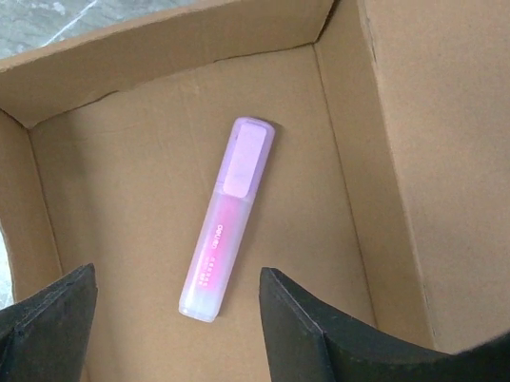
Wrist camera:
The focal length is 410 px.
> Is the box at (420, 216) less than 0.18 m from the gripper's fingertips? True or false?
true
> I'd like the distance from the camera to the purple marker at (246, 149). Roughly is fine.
0.22 m
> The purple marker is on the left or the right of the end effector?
right
